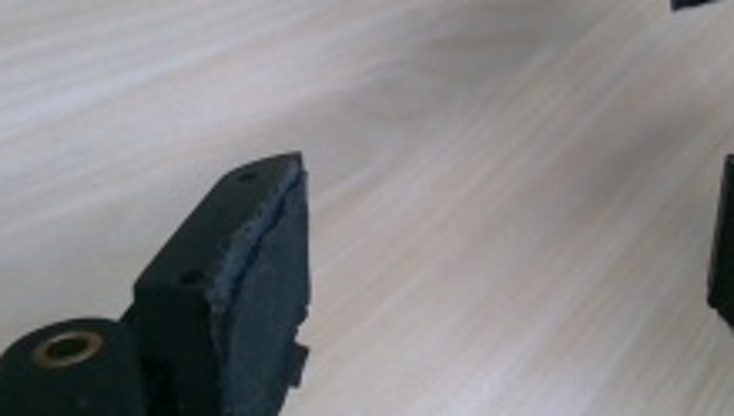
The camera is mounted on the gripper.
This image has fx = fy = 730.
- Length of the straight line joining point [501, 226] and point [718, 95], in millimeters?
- Around 201 mm.
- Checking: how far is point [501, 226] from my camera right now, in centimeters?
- Roughly 28.6 cm from the viewpoint.
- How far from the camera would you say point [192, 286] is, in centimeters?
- 7.1 cm, roughly.
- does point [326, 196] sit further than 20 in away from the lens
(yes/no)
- no
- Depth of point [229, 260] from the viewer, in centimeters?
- It's about 7.6 cm away.
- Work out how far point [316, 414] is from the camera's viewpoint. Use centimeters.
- I'd estimate 22.5 cm.
